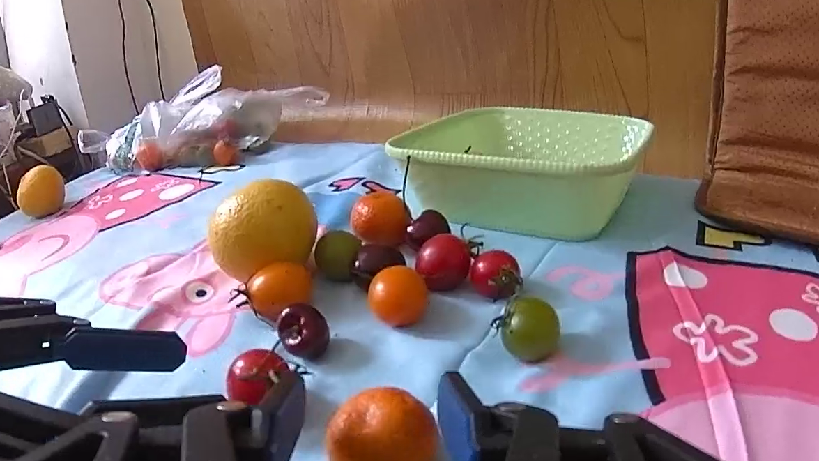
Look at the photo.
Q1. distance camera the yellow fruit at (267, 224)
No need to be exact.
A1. 28 centimeters.

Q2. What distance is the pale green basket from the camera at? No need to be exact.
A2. Depth: 28 centimeters.

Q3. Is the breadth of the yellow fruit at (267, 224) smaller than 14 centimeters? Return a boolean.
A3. true

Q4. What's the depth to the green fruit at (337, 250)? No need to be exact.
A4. Its depth is about 30 centimeters.

